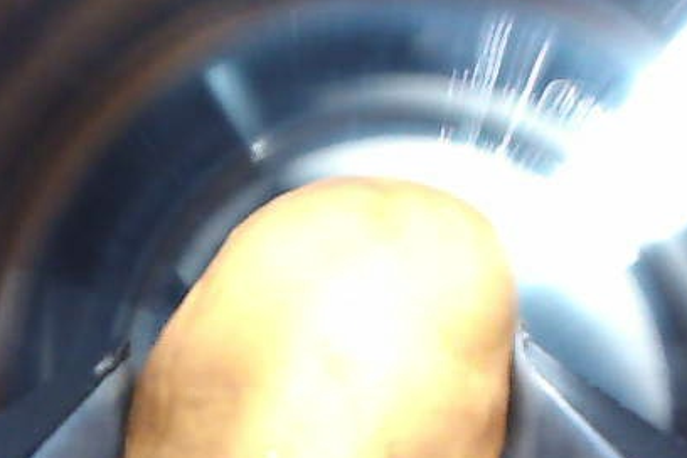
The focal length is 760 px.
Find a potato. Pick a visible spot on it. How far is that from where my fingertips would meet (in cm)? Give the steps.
Where the fingertips would meet: pixel (316, 356), depth ≈ 13.4 cm
Potato: pixel (320, 406), depth ≈ 10.0 cm
Forward = object depth - fingertip depth = 10.0 - 13.4 = -3.4 cm
Right of the fingertips ≈ 0.1 cm
Down from the fingertips ≈ 0.0 cm
Distance = sqrt(forward^2 + right^2 + down^2) = sqrt((-3.4)^2 + 0.1^2 + 0.0^2) = 3.4 cm
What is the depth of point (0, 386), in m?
0.159
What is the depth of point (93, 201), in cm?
17.6
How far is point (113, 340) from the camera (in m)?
0.186
